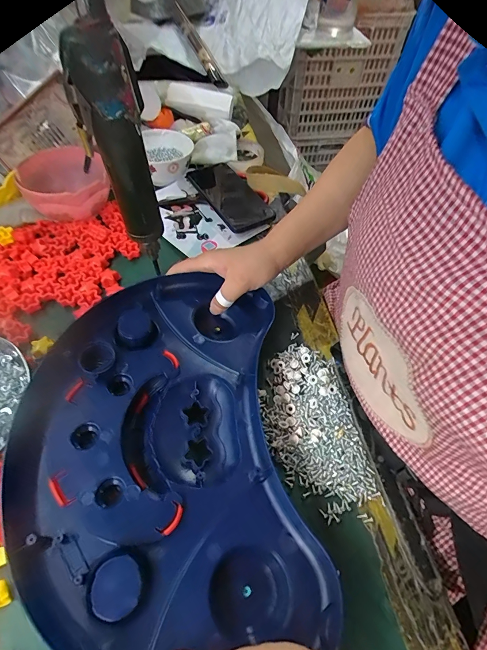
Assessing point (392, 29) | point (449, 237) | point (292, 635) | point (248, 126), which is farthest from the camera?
point (392, 29)

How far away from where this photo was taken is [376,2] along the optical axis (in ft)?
3.569

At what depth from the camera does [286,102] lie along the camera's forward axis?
1.290 meters

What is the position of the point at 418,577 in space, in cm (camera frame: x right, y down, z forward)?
(13.6, 19.6, 26.8)

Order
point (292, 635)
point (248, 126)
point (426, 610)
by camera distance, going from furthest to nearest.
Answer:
point (248, 126)
point (426, 610)
point (292, 635)

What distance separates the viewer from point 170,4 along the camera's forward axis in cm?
81.1

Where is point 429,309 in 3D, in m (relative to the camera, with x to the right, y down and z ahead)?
(0.105, -0.009, 0.193)

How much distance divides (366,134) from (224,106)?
0.440m

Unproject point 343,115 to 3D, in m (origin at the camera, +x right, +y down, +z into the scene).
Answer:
(0.386, -0.809, 1.327)

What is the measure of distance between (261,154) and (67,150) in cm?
32.9

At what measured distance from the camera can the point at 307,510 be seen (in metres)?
0.296

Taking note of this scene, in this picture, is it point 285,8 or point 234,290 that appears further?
point 285,8

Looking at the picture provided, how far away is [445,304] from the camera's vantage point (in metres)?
0.183

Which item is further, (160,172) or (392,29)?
(392,29)

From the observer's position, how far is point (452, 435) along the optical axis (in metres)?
0.193

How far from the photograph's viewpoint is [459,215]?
178 mm

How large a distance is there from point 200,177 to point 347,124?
1.066 m

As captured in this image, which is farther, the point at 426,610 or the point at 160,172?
the point at 160,172

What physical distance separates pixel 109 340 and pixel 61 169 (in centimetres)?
32.2

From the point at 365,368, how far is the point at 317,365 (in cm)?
9.3

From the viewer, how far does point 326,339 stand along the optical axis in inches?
15.85

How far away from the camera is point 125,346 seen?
0.331 metres

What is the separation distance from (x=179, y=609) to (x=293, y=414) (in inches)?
6.96
